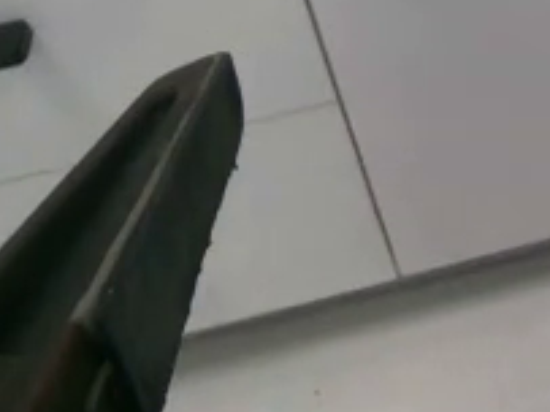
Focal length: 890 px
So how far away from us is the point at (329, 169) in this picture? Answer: About 60cm
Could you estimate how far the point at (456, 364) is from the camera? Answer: About 79cm
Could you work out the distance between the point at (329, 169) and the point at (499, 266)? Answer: About 30cm
